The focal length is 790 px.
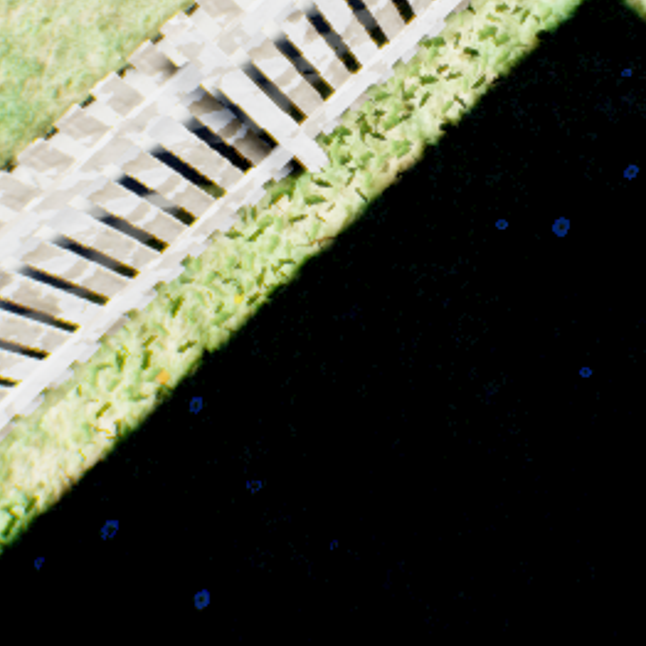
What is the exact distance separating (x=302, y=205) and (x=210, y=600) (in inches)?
73.0

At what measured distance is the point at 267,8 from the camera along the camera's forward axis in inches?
130

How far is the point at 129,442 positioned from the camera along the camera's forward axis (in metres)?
4.22

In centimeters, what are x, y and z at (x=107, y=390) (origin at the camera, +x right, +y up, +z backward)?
(-108, -28, -449)

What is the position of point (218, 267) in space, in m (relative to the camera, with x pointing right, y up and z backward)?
(-0.54, 0.34, -4.39)

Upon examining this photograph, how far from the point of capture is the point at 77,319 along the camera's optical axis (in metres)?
4.23

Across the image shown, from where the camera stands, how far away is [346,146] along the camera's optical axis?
4.22 metres

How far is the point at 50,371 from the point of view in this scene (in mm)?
4349

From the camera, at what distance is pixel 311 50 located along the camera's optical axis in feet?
12.1

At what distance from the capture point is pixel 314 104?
3967 mm

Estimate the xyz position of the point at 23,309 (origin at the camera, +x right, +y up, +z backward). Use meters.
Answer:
(-1.62, 0.14, -4.78)

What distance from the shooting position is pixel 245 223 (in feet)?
14.3

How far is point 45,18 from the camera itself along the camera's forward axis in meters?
5.48
